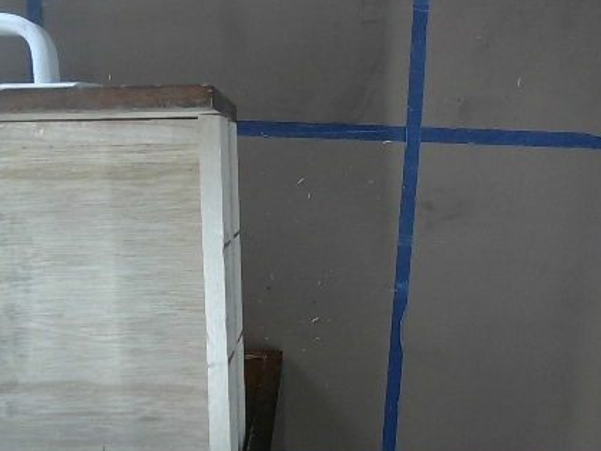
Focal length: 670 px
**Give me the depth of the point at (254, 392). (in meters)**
About 0.400 m.

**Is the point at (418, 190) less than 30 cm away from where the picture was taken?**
No.

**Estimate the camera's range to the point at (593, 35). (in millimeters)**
About 426 mm.

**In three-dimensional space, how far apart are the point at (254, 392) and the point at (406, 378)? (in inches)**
About 5.0 in.

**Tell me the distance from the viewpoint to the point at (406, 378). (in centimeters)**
About 47.1 cm.

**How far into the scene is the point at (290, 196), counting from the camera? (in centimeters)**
About 44.9 cm.

